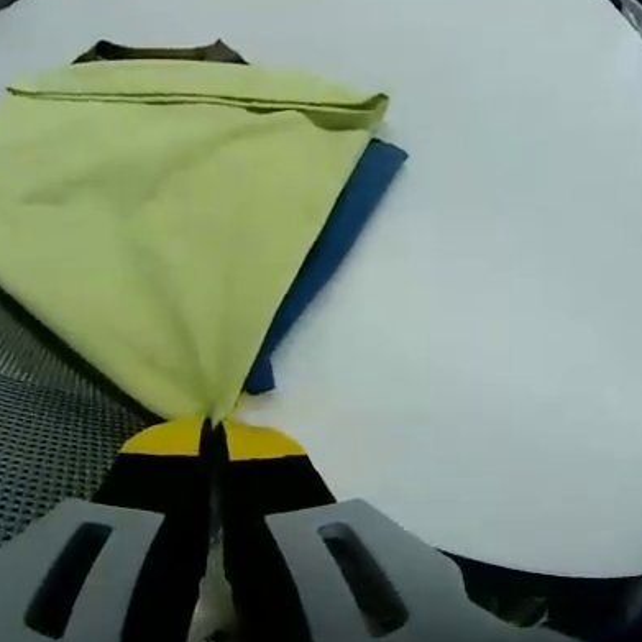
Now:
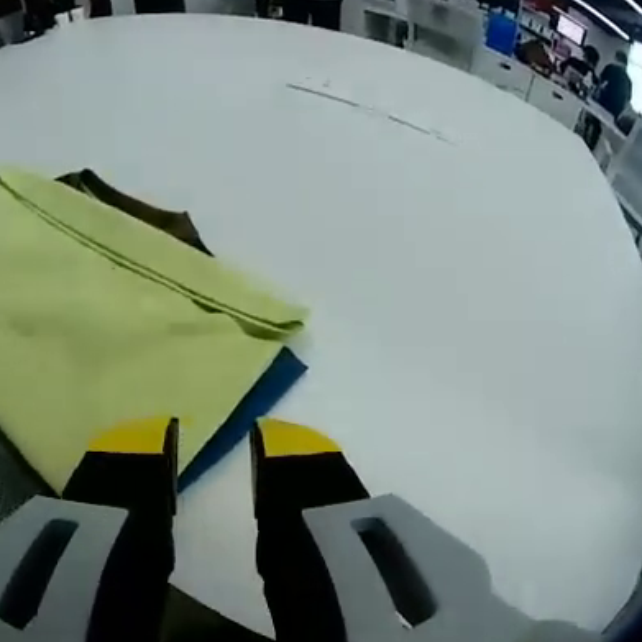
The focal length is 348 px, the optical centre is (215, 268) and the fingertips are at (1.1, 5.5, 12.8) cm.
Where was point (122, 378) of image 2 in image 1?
[177, 203]
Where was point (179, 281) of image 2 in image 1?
[227, 94]
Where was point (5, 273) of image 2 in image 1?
[27, 158]
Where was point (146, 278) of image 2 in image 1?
[188, 103]
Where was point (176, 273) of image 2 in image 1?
[221, 89]
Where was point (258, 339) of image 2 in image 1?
[336, 131]
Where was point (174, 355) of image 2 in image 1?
[238, 162]
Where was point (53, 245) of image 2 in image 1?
[76, 116]
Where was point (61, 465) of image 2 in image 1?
[107, 335]
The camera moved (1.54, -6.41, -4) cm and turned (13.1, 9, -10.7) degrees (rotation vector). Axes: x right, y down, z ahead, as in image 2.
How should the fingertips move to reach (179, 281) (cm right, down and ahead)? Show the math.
In image 1: (227, 94)
Lens distortion: too large to triangulate
Estimated depth ≈ 24.1 cm
Right of the camera = (x − centre x) × depth / focal length = (179 − 215) × 24.1 / 348 = -2.5 cm
Down from the camera = (y − centre y) × depth / focal length = (281 − 268) × 24.1 / 348 = 0.9 cm
Offset = (right, down, depth) − fingertips = (-2.5, 0.9, 24.1) − (1.1, 5.5, 12.8) = (-3.6, -4.6, 11.3) cm
Between the fingers? no
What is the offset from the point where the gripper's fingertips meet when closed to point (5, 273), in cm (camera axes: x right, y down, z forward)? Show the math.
In image 1: (27, 158)
Lens distortion: too large to triangulate
Estimated depth ≈ 25.6 cm
Right of the camera ≈ -17.7 cm
Down from the camera ≈ 0.4 cm
Offset = (right, down, depth) − fingertips = (-17.7, 0.4, 25.6) − (1.1, 5.5, 12.8) = (-18.8, -5.1, 12.8) cm
Between the fingers? no
